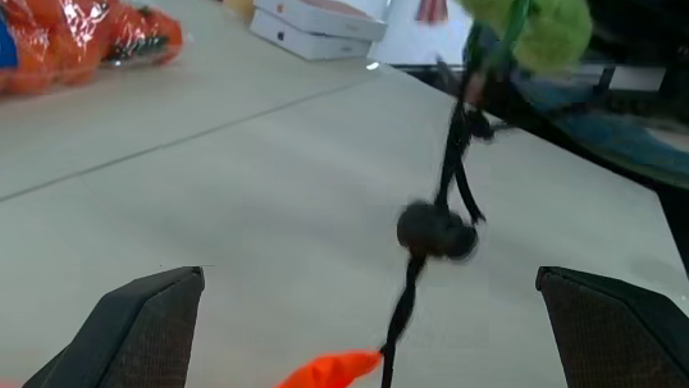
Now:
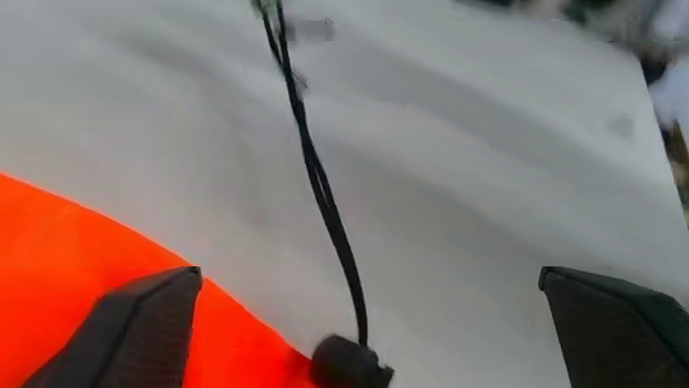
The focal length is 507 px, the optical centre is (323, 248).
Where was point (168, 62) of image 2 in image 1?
[221, 234]
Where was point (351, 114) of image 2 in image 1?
[384, 276]
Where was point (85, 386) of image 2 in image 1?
on the gripper
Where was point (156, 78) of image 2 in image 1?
[211, 252]
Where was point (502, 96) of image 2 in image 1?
[524, 244]
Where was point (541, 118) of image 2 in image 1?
[563, 264]
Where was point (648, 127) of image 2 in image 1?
[671, 264]
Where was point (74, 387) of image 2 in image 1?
on the gripper
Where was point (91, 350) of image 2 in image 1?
on the gripper
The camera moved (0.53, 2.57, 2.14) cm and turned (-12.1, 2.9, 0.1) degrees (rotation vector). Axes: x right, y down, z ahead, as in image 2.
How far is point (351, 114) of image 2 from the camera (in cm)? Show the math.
In image 1: (384, 276)
Lens distortion: small
Corrected for the turn = (384, 276) rotated by (12.1, -2.9, -0.1) degrees = (358, 168)
Disparity in y = 168 - 114 = 54 px
Pixels from centre = 168 - 248 = -80 px
Depth = (focal length * move down - pixels from centre * move ahead) / disparity = (507 * 2.57 - (-80) * 2.14) / 54 = (1302.99 - (-171.2)) / 54 = 1474.19 / 54 = 27.3 cm
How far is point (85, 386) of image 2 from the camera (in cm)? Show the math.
In image 1: it moves with the camera, so can't triangulate
Estimated depth ≈ 6.1 cm
